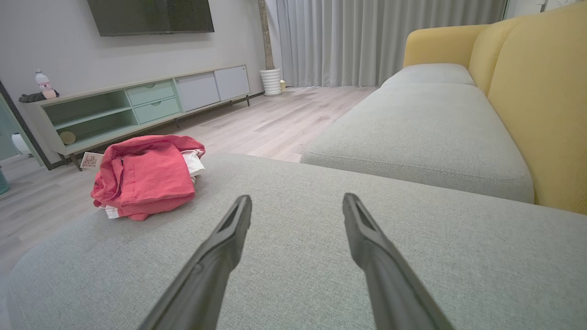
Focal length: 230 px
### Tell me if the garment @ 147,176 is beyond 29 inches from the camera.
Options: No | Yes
No

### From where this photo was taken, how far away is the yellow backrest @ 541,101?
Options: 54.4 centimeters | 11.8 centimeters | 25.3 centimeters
54.4 centimeters

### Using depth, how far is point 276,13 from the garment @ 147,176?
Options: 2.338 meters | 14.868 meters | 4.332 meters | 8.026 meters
4.332 meters

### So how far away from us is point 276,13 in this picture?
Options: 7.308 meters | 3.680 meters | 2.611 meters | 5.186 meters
3.680 meters

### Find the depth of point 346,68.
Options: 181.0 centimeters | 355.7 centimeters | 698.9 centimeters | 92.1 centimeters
355.7 centimeters

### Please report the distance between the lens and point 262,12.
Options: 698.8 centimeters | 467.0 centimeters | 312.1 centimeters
312.1 centimeters

